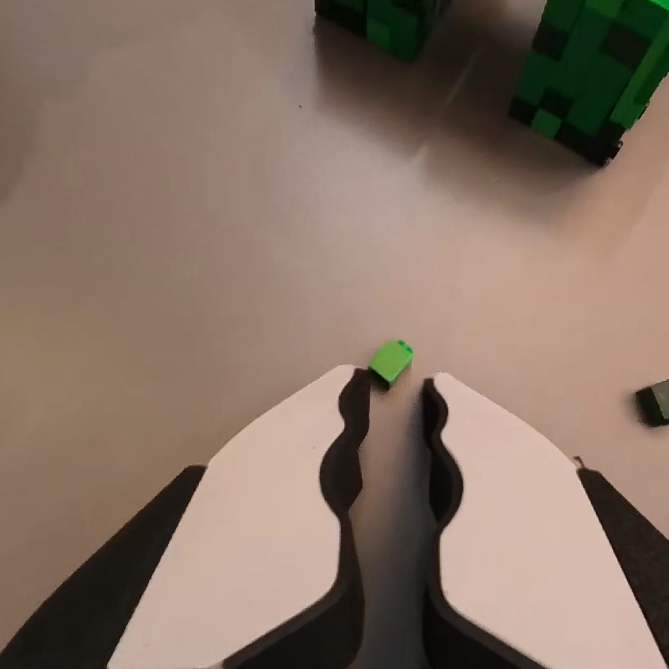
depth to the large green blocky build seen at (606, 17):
0.13 m
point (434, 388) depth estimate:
0.11 m
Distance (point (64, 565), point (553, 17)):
0.18 m
